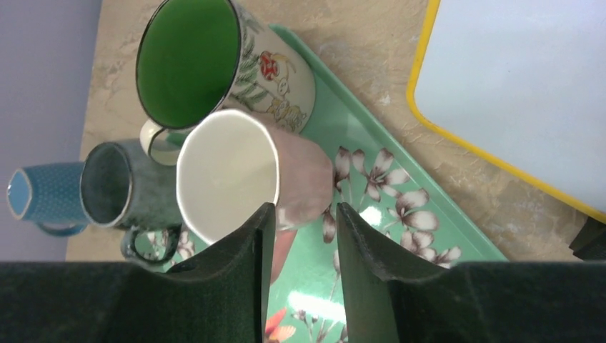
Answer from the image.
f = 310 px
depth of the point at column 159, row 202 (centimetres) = 28
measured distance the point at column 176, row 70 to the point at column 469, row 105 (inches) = 8
